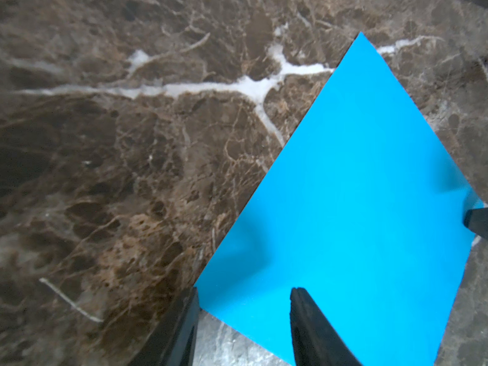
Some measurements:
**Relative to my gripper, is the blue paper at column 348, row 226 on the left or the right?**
right

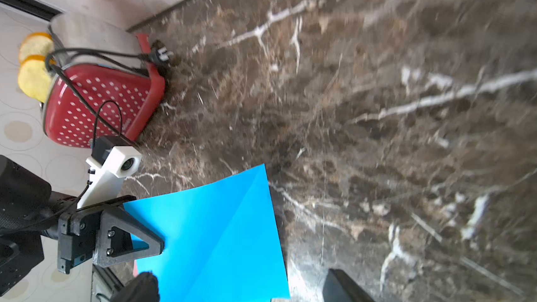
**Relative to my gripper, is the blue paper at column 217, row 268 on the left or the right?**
left

